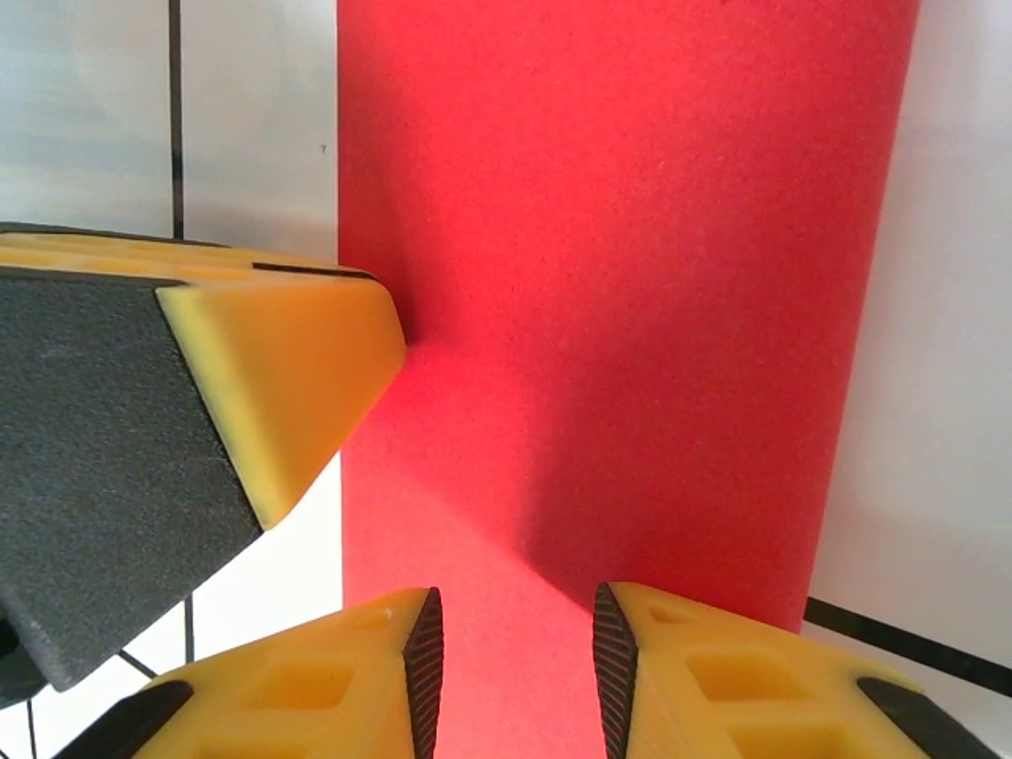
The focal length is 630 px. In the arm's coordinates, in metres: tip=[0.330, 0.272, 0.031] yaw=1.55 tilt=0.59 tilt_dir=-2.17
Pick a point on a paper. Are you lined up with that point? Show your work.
Paper: pixel (633, 269)
Spot straight below the gripper: (570, 568)
Offset right in the picture ≈ 0.011 m
Offset up in the picture ≈ 0.050 m
Picture right, in the arm's axes = (cos(yaw), sin(yaw)) = (cos(1.55), sin(1.55)) = (0.021, 1.000)
Picture up, in the arm's axes = (-sin(yaw), cos(yaw)) = (-1.000, 0.021)
Move = offset right × picture right + offset up × picture up = 0.011 × (0.021, 1.000) + 0.050 × (-1.000, 0.021) = (-0.050, 0.012) m
Goal = tip + move = (0.330, 0.272) + (-0.050, 0.012) = (0.280, 0.284) m
Distance to move = √((-0.050)² + 0.012²) = 0.051 m
Lined up (within 0.02 m)? 0.051 ≥ 0.02, so no
